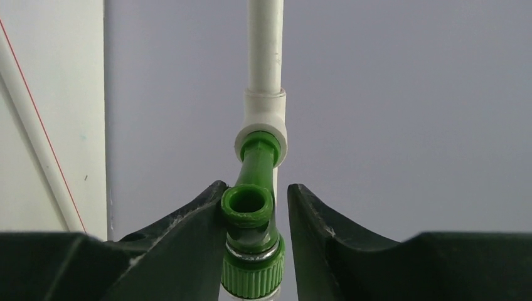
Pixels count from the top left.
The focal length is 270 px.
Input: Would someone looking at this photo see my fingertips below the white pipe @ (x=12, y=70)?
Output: yes
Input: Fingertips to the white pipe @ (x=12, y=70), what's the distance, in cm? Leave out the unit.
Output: 43.0
